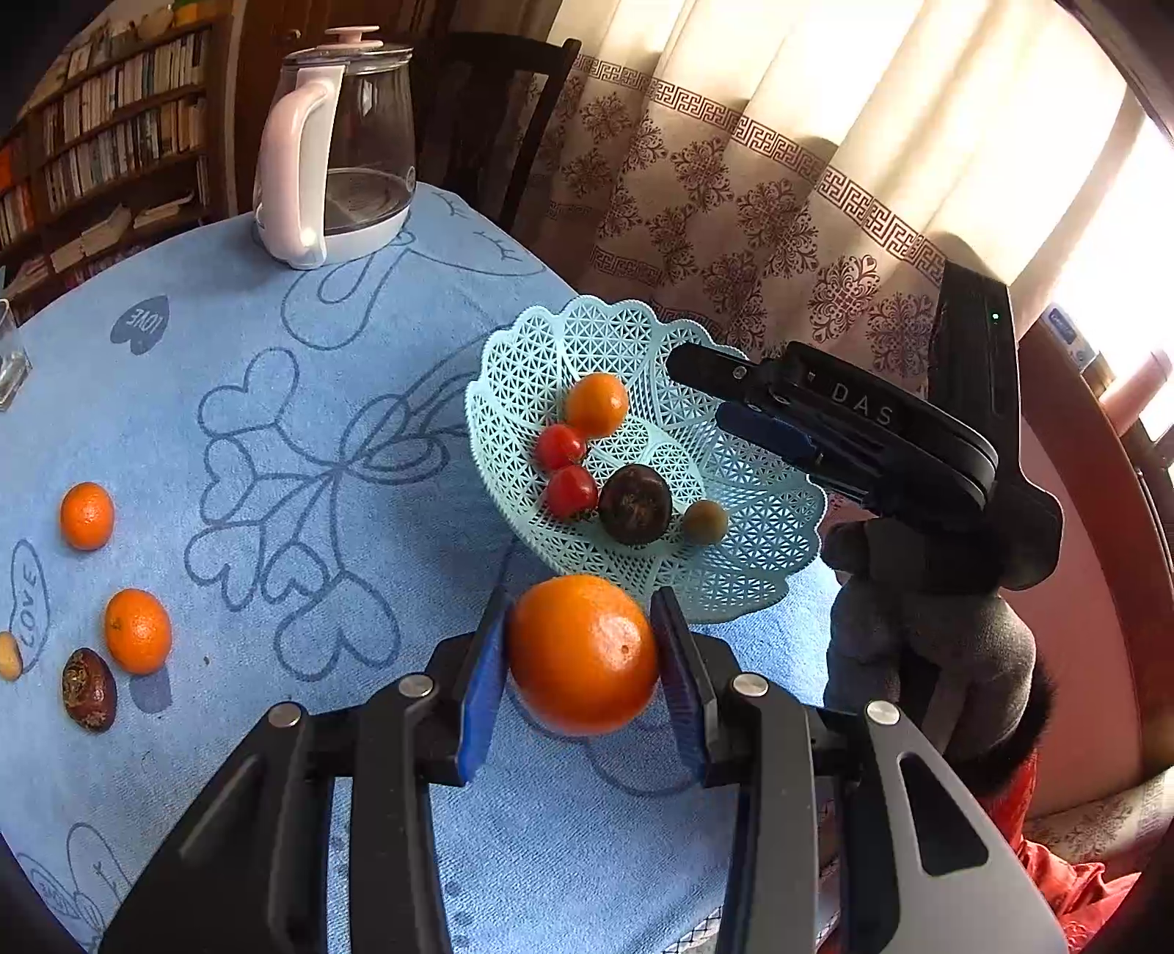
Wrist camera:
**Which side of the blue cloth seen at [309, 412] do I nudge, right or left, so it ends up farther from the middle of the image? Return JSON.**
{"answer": "right"}

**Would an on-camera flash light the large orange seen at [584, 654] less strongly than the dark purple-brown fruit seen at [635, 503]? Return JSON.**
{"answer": "no"}

